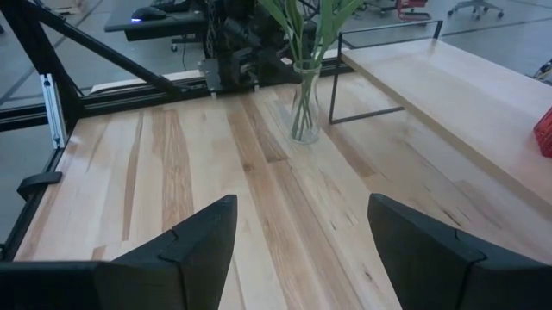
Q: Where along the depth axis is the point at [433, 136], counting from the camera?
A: It's about 533 mm away.
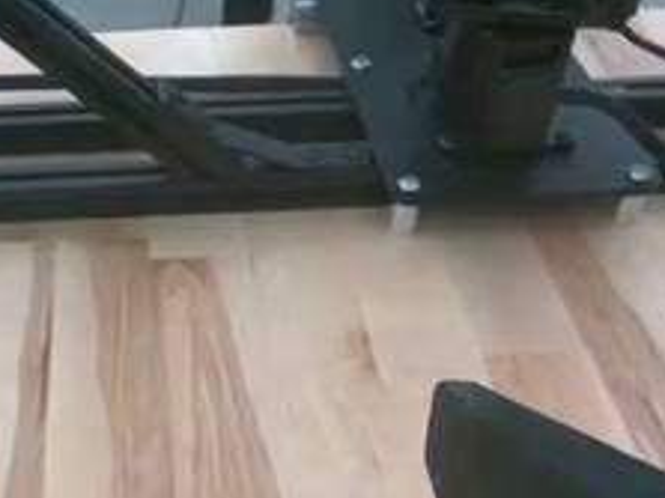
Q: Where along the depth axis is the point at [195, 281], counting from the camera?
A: It's about 433 mm away.
